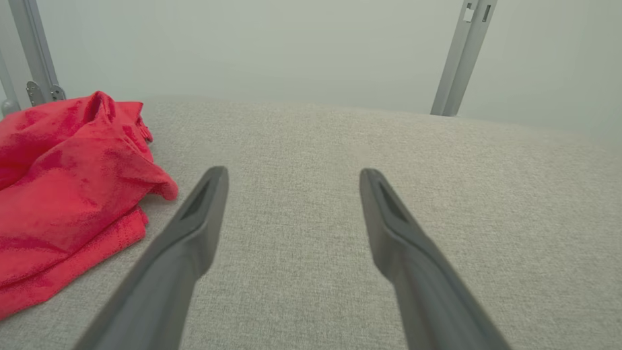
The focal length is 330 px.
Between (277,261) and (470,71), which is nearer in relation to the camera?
(277,261)

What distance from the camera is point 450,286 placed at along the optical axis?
7.0 centimetres

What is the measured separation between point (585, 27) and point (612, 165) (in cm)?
49.5

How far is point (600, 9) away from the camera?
0.699 meters

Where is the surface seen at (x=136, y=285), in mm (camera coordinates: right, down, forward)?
(-35, 22, 64)

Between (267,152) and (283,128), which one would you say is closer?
(267,152)

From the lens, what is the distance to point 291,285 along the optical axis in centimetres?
22.8

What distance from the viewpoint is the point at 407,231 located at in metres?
0.082

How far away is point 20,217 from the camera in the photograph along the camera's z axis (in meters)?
0.191

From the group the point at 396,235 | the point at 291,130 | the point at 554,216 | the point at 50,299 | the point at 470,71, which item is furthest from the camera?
the point at 470,71

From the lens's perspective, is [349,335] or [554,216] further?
[554,216]

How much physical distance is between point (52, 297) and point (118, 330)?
20.4cm

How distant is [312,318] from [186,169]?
0.189m

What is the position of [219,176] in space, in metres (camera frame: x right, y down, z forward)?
(-0.027, 0.000, 0.096)

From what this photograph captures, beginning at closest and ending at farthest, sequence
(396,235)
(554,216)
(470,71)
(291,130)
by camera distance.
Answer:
(396,235), (554,216), (291,130), (470,71)

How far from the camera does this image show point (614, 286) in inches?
10.00

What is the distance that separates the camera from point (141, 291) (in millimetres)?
63

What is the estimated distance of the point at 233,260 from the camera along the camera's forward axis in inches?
9.34

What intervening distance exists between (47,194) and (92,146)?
0.045m

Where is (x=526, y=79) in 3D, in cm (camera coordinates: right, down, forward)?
(50.0, -22.3, 78.8)

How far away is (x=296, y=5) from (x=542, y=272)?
648mm

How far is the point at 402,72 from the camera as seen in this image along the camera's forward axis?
77.1cm

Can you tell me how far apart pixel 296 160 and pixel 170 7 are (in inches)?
22.63
